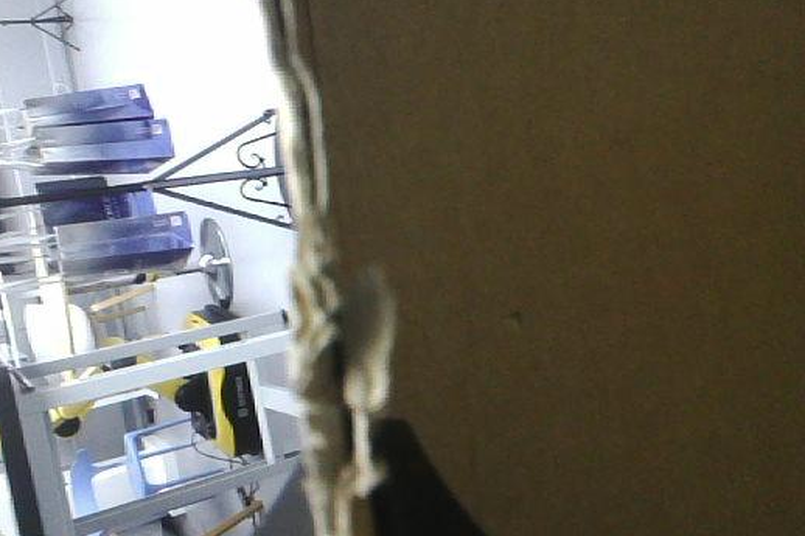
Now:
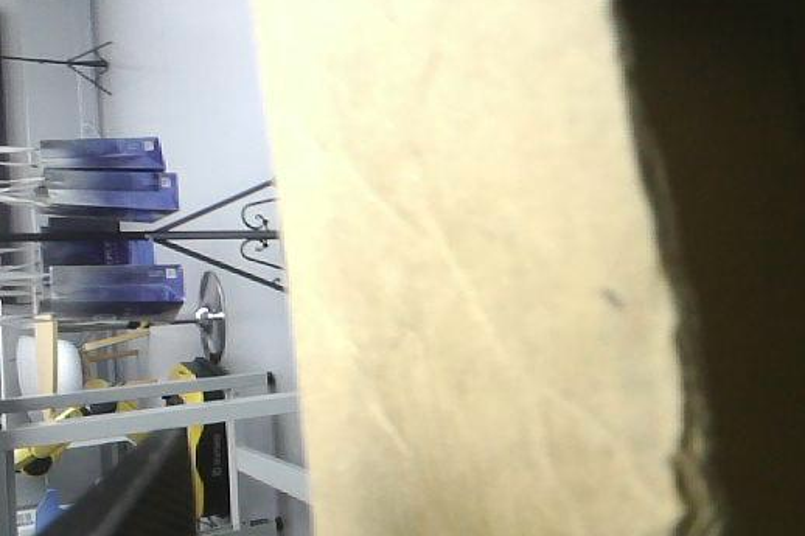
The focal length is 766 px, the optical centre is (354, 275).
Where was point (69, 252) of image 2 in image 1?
[69, 211]
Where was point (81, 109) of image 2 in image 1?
[51, 67]
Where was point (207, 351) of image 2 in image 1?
[216, 298]
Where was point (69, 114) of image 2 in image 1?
[39, 73]
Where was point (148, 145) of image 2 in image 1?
[133, 93]
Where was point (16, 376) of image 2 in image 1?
[28, 345]
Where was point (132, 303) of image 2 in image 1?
[142, 255]
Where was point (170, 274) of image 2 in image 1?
[175, 221]
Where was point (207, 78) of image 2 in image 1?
[180, 18]
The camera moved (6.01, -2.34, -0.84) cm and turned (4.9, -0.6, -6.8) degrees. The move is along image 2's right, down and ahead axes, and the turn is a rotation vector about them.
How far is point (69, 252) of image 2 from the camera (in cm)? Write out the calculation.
Match in image 1: (69, 211)
Lens distortion: small
Without the rotation = (69, 211) rotated by (-4.9, 0.6, 6.8) degrees = (85, 244)
Shift in x = 85 - 69 = 16 px
Pixels from centre = 85 - 354 = -269 px
Depth = (focal length * move right - pixels from centre * move ahead) / shift = (766 * 6.01 - (-269) * (-0.84)) / 16 = (4603.66 - 225.96) / 16 = 4377.7 / 16 = 273.6 cm
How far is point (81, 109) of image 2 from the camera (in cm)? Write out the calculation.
Match in image 1: (51, 67)
Lens distortion: small
Without the rotation = (51, 67) rotated by (-4.9, 0.6, 6.8) degrees = (89, 104)
Shift in x = 89 - 81 = 8 px, too small to triangulate
Estimated depth: about 474.0 cm
